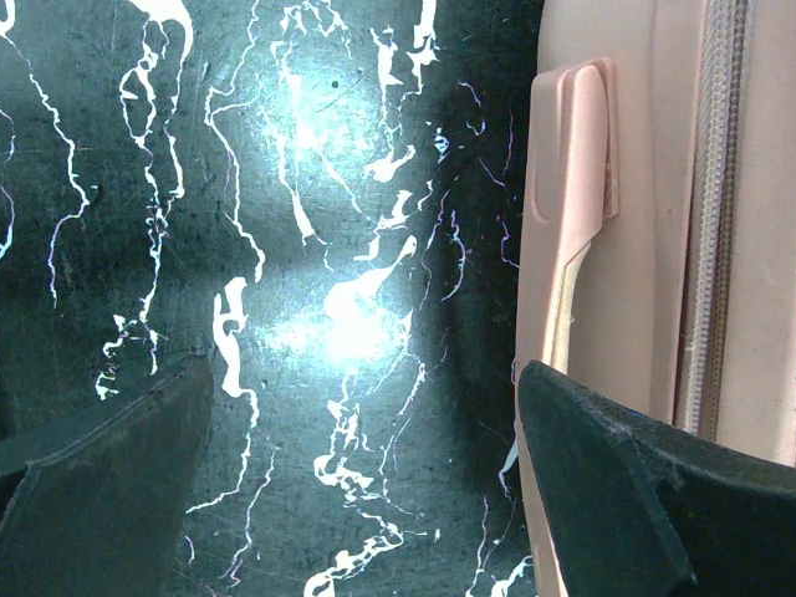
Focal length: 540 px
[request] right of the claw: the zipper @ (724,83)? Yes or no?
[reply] Yes.
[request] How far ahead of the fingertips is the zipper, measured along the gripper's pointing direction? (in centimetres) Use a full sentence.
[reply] In the gripper's forward direction, the gap from the tips to the zipper measures 2.5cm.
